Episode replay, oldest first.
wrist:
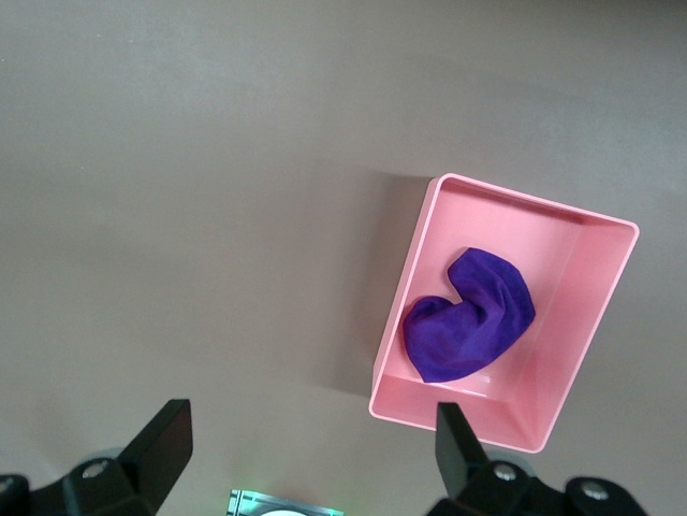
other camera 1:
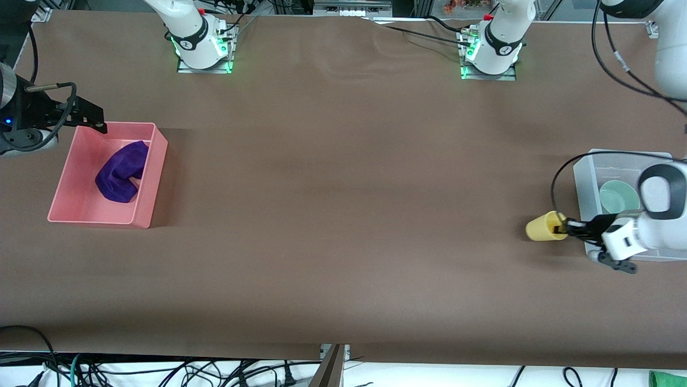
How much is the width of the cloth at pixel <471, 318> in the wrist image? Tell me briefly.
Maybe 0.117 meters.
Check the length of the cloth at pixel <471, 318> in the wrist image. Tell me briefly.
I'd put the cloth at pixel <471, 318> in the wrist image at 0.201 meters.
